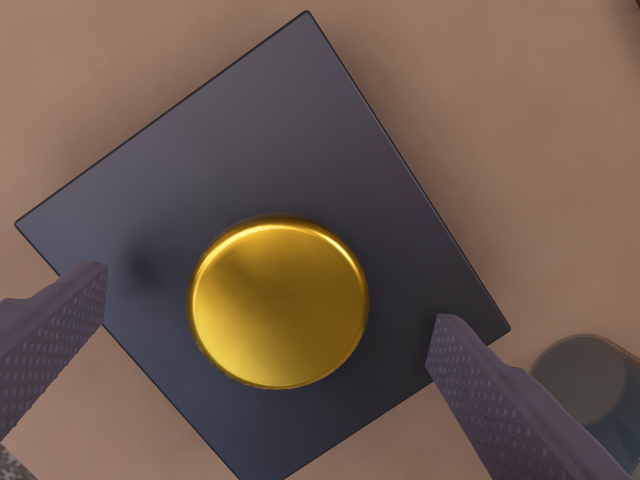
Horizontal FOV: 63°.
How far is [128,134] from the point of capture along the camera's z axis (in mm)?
268

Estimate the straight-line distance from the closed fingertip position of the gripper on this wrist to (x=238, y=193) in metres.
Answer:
0.05

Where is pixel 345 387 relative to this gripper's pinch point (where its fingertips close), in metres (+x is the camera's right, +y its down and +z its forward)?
(0.030, 0.039, 0.038)

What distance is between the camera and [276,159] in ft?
0.71

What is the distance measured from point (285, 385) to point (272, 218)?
0.07 meters

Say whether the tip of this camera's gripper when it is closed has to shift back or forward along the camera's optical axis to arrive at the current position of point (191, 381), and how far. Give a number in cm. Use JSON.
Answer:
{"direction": "forward", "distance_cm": 3.1}

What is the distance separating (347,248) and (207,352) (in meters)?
0.07

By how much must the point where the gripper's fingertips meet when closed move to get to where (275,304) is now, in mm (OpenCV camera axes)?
(1, -7, -11)

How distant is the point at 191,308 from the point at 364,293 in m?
0.07

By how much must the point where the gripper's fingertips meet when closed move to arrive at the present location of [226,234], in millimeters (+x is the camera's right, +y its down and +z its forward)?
(-16, -33, -17)

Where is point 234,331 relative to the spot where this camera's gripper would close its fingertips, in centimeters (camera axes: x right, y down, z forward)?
(-1.4, 0.4, -1.0)

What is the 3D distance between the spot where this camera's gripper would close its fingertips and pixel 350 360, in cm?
5.4

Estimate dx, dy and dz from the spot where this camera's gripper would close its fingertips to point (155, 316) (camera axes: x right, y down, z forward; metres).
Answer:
(-0.054, 0.003, 0.023)

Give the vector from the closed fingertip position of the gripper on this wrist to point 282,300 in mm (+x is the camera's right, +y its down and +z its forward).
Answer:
(4, -8, -11)

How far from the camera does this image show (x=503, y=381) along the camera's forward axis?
15.6 cm

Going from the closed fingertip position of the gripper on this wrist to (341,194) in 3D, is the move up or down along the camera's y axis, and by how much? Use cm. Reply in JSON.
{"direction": "up", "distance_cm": 5.0}

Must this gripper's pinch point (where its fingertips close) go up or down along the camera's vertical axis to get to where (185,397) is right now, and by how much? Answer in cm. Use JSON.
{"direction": "down", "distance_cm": 4.2}

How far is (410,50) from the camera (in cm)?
26.9

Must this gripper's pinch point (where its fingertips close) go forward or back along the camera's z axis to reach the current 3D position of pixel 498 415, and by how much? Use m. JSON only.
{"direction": "back", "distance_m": 0.056}

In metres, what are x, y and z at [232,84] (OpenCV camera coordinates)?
(-0.035, -0.062, 0.208)
